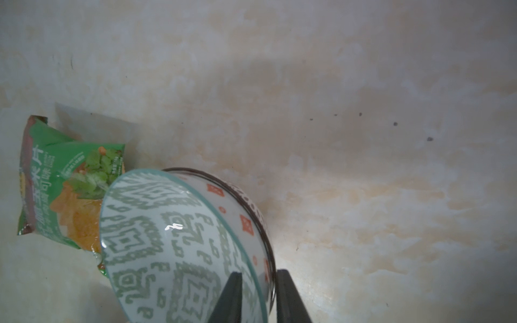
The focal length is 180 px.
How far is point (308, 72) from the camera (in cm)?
13.4
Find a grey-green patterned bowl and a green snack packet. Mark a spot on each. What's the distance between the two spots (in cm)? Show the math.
Grey-green patterned bowl: at (173, 250), depth ≈ 12.9 cm
Green snack packet: at (69, 171), depth ≈ 15.1 cm
Difference in the image plane ≈ 11.0 cm
Depth difference = 15.1 - 12.9 = 2.2 cm
Total distance = sqrt(difference in the image plane^2 + depth difference^2) = sqrt(11.0^2 + 2.2^2) = 11.2 cm
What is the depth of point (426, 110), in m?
0.118
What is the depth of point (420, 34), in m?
0.114
